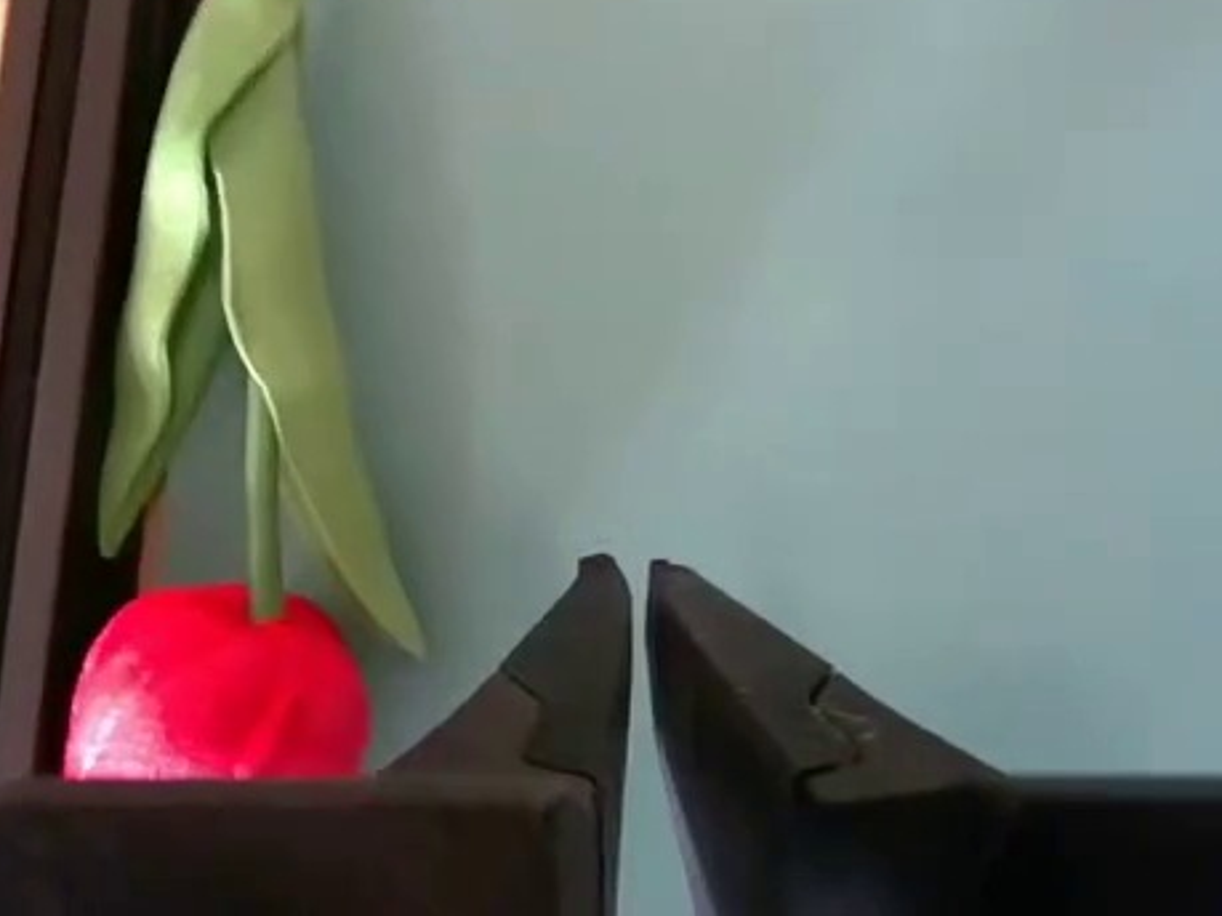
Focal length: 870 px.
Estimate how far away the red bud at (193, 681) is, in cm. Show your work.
Physical span: about 3.4 cm
Edge pixels: (78, 681), (360, 681)
Apparent span = 360 - 78 = 282 px
Distance = focal length * physical span / apparent span = 870 * 3.4 / 282 = 10.5 cm
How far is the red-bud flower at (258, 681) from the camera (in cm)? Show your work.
Physical span: about 3.5 cm
Edge pixels: (78, 681), (363, 681)
Apparent span = 363 - 78 = 285 px
Distance = focal length * physical span / apparent span = 870 * 3.5 / 285 = 10.7 cm
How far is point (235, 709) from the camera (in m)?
0.103
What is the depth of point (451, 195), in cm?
13.6
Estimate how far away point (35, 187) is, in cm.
12.4
